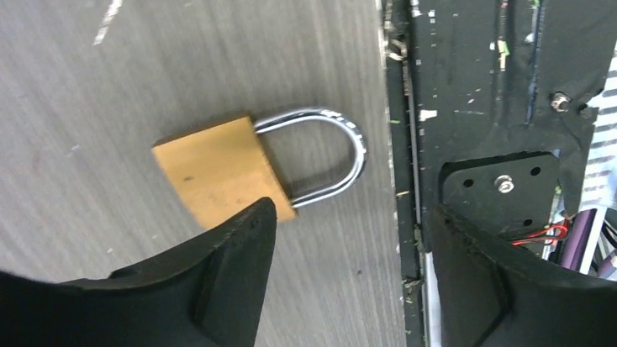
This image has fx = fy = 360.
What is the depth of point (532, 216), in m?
0.23
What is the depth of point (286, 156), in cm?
20.0
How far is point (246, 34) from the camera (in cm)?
16.4
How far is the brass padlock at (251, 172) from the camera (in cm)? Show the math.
True span ~ 10.0 cm
Edges: (176, 193), (365, 141)
Span in the image = sqrt((365 - 176)**2 + (193 - 141)**2) = 196 px
Depth = focal length * true span / span in the image = 360 * 10.0 / 196 = 18.4 cm
